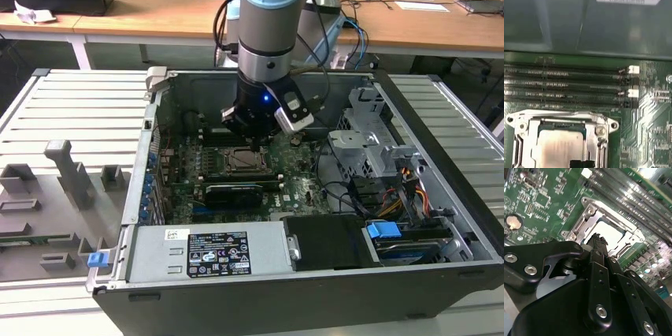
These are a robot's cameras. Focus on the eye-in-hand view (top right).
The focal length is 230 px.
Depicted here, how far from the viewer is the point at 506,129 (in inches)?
7.69

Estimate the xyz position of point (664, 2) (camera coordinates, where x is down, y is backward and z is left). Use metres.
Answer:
(-0.040, -0.112, -0.037)

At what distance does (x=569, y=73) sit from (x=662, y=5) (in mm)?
111

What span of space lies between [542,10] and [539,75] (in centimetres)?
8.6

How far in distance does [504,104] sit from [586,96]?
74 millimetres

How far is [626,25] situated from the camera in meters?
0.143

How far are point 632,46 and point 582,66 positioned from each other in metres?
0.048

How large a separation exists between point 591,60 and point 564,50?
2.7cm

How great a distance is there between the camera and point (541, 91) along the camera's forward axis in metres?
0.202

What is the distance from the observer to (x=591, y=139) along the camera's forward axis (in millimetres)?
197

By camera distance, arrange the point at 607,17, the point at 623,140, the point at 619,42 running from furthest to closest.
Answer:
the point at 623,140 > the point at 619,42 > the point at 607,17

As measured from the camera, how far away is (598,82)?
8.21 inches

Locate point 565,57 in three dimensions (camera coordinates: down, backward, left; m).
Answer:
(-0.025, -0.209, 0.021)

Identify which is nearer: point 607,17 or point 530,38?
point 607,17

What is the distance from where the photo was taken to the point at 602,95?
0.681ft

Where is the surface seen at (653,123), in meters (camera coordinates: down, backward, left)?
(0.036, -0.212, -0.059)

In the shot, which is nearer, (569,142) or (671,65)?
(569,142)

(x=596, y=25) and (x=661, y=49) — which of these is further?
(x=661, y=49)

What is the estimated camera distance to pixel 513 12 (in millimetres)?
133

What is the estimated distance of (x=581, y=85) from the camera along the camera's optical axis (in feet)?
0.679

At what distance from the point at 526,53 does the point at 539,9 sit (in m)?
0.087

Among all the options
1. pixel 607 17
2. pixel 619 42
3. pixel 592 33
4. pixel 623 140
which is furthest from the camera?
pixel 623 140

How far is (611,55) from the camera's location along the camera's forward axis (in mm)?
210
